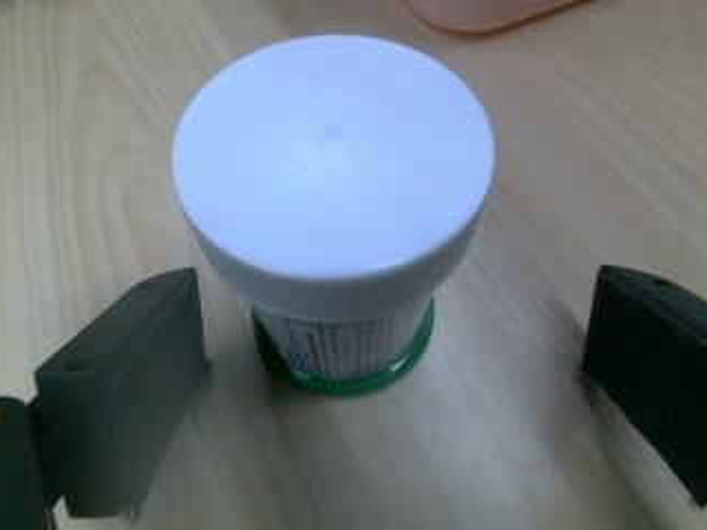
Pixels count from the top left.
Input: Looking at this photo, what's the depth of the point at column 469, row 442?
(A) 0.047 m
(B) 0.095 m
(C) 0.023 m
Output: (B) 0.095 m
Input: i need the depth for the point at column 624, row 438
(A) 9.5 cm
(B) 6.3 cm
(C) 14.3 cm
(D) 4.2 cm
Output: (A) 9.5 cm
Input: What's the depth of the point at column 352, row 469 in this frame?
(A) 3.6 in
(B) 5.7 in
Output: (A) 3.6 in
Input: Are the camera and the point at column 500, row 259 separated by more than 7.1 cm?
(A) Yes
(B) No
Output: (A) Yes
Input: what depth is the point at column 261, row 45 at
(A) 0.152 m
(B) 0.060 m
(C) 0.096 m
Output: (A) 0.152 m
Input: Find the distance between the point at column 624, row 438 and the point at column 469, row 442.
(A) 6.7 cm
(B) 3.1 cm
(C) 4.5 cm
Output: (B) 3.1 cm
